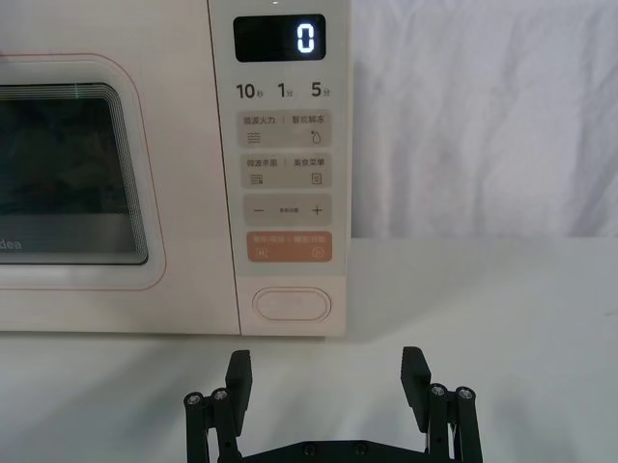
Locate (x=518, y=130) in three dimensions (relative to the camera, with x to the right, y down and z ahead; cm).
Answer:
(29.1, -14.3, 52.3)

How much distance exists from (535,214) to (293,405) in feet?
1.607

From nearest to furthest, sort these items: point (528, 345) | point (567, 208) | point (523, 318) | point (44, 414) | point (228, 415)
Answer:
point (228, 415) < point (44, 414) < point (528, 345) < point (523, 318) < point (567, 208)

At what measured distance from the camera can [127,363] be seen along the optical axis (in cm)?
28.3

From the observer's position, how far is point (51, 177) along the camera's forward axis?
26.3 centimetres

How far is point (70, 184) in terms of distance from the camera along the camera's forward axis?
26.4cm

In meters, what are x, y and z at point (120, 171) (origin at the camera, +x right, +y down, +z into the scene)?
(-0.128, -0.042, 0.258)

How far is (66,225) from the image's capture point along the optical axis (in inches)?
10.86

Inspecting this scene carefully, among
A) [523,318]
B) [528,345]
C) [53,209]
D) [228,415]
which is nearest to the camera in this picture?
[228,415]

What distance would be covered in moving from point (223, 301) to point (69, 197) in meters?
0.132

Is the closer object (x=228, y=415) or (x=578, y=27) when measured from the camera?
(x=228, y=415)

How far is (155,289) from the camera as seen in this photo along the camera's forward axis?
284mm

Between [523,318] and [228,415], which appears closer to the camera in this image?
[228,415]

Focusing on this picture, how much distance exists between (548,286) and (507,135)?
241mm

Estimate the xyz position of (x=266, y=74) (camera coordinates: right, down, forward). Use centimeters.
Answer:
(-2.4, -9.4, 22.4)

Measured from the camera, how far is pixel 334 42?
21.7 centimetres

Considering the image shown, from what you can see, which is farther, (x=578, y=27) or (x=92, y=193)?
(x=578, y=27)

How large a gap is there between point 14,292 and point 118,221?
10.8 cm

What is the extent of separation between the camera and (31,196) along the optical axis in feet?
0.883

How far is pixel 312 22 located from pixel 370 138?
33.6cm

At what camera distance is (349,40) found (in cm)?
21.7

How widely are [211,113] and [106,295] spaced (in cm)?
16.4

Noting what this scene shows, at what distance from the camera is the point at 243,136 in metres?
0.238
